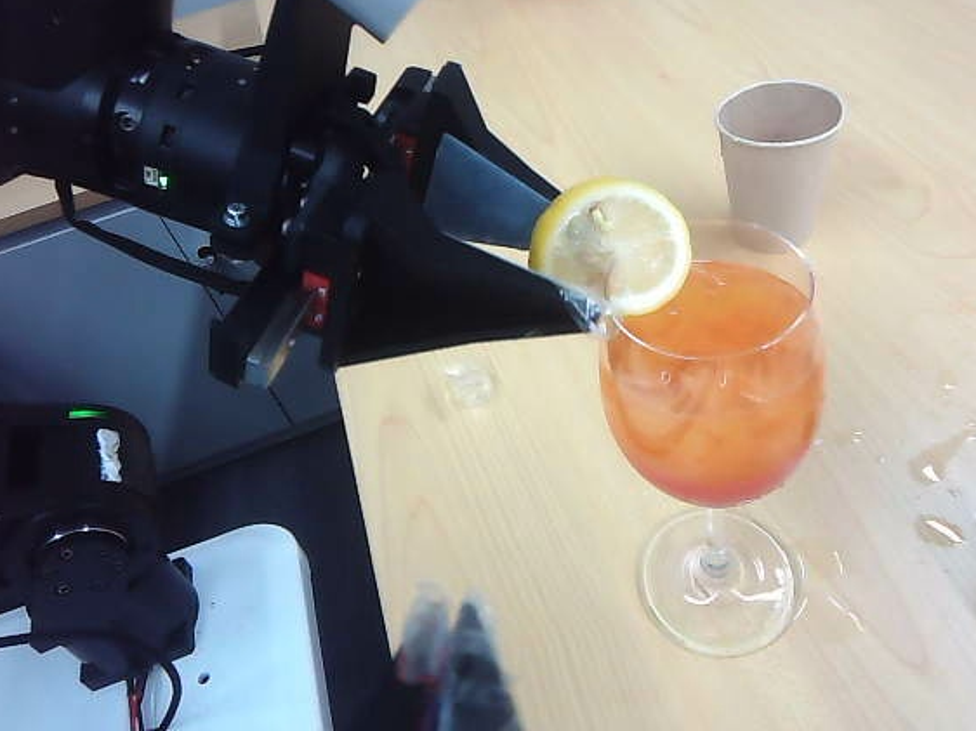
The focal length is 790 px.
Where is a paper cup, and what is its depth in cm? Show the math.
Position in the image: (778, 151)
Endpoints: (719, 136), (821, 168)
Size in the image = √((821 − 719)² + (168 − 136)²) = 107 px
Actual size ≈ 6.5 cm
Depth = focal length × actual size ÷ size in the image = 790 × 6.5 ÷ 107 = 48.0 cm
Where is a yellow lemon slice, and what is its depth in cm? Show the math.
Position in the image: (615, 243)
Endpoints: (552, 203), (683, 284)
Size in the image = √((683 − 552)² + (284 − 203)²) = 154 px
Actual size ≈ 4.9 cm
Depth = focal length × actual size ÷ size in the image = 790 × 4.9 ÷ 154 = 25.1 cm
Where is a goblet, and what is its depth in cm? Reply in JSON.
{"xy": [712, 365], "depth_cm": 23.3}
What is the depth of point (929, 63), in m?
0.66
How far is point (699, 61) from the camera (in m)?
0.73
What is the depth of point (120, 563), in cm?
34.6
